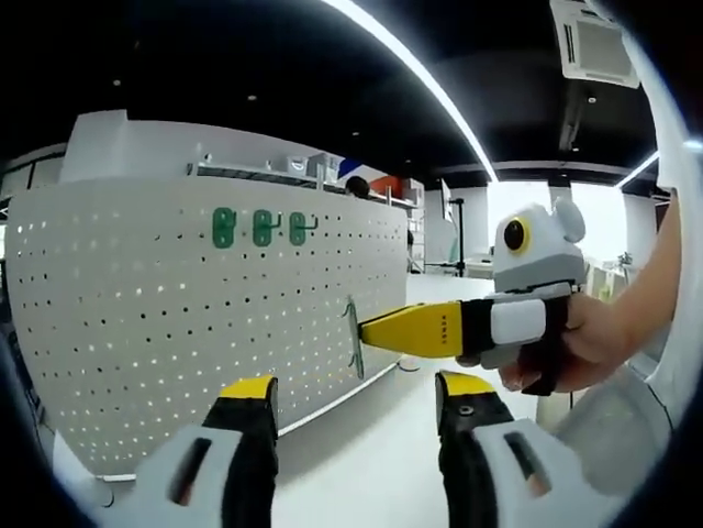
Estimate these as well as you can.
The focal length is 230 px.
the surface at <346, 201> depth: 36.7 cm.
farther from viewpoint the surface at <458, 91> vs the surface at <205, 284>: The surface at <458, 91>.
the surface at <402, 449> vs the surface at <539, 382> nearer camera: The surface at <539, 382>.
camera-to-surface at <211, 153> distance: 206.2 cm.
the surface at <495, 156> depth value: 371.2 cm.
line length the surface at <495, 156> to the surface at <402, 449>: 514.4 cm.
